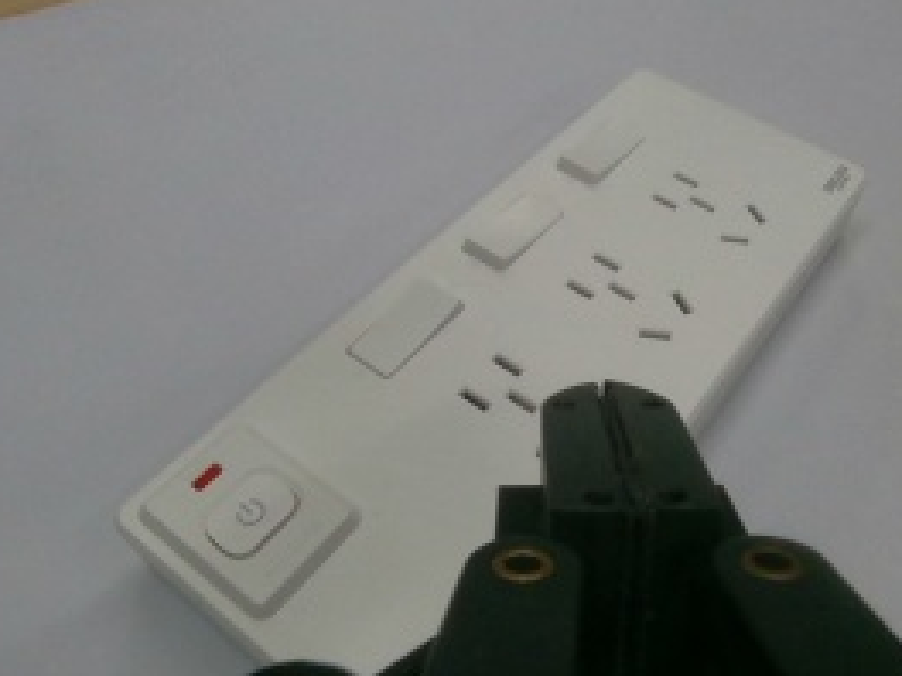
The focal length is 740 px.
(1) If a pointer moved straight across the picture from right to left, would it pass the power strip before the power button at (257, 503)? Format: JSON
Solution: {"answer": "yes"}
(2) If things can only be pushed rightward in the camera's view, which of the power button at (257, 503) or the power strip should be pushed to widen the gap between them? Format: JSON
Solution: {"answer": "the power strip"}
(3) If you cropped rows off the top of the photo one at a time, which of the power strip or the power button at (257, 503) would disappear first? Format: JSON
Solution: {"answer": "the power strip"}
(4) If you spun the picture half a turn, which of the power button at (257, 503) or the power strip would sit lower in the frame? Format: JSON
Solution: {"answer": "the power strip"}
